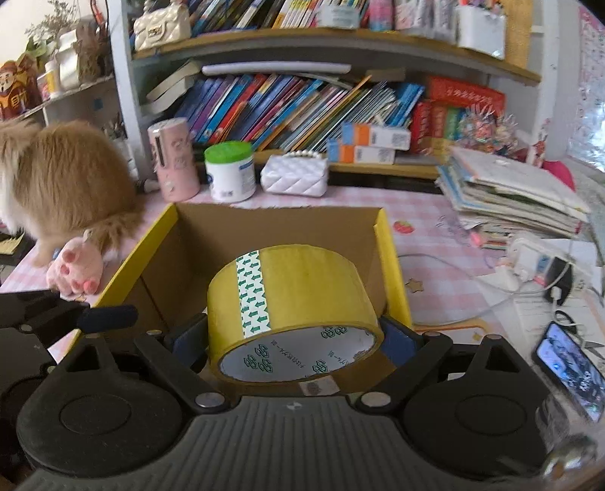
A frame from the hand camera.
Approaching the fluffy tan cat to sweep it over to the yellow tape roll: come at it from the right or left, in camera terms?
left
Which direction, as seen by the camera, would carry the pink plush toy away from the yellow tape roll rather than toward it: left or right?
left
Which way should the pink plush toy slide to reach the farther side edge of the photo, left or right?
right
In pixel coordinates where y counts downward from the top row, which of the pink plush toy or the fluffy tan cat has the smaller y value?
the fluffy tan cat
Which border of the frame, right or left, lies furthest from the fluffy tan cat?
right
